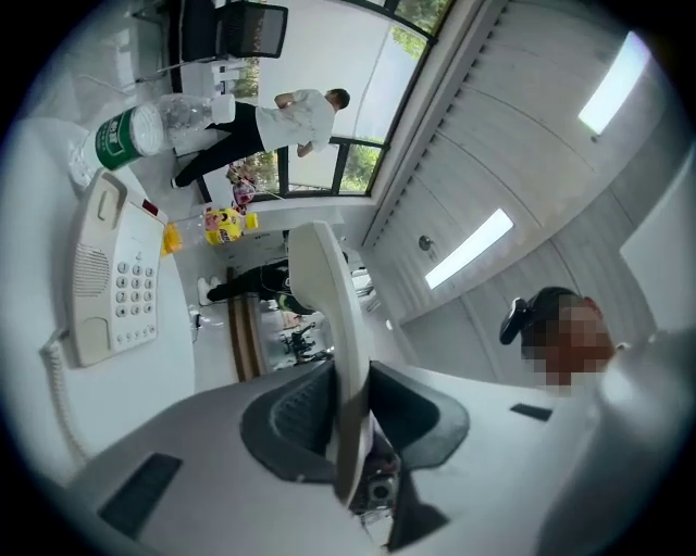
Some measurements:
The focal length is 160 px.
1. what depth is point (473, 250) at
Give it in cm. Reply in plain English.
Seen from the camera, point (473, 250) lies at a depth of 135 centimeters.
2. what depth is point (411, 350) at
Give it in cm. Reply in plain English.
Seen from the camera, point (411, 350) lies at a depth of 289 centimeters.
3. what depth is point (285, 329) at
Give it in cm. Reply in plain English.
Seen from the camera, point (285, 329) lies at a depth of 572 centimeters.
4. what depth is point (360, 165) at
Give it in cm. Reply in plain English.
Seen from the camera, point (360, 165) lies at a depth of 236 centimeters.
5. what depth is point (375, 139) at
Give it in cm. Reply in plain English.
Seen from the camera, point (375, 139) lies at a depth of 202 centimeters.
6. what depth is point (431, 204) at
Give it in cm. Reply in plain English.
Seen from the camera, point (431, 204) lies at a depth of 210 centimeters.
